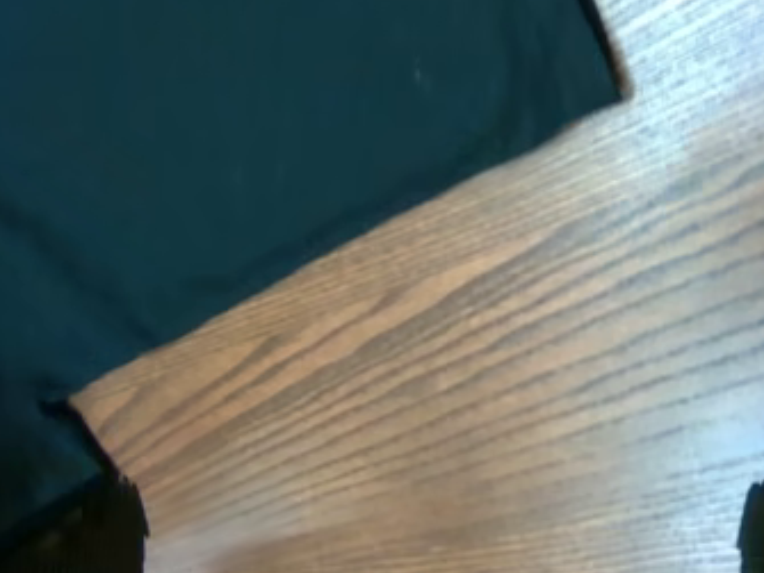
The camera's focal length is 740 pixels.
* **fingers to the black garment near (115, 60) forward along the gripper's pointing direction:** 0.285 metres
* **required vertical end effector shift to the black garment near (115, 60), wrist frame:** up by 0.004 metres
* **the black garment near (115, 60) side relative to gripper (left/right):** left
